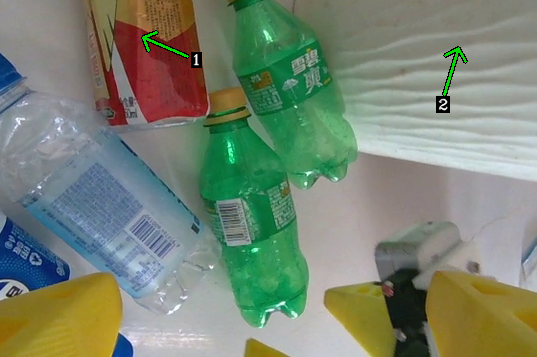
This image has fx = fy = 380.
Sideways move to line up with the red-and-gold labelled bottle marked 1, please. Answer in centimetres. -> The left/right gap between the gripper fingers and the red-and-gold labelled bottle marked 1 measures 6.5 centimetres to the left.
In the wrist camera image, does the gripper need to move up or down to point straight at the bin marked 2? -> From the wrist cam's viewpoint, getting the tool on the bin marked 2 means going up.
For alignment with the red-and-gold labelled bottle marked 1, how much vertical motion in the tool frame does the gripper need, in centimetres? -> The TCP, moving up or down in the tool frame to center on the red-and-gold labelled bottle marked 1, needs to go 4.2 centimetres up.
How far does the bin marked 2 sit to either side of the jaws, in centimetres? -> The lateral offset of the bin marked 2 from the gripper fingertips is 9.9 centimetres to the right.
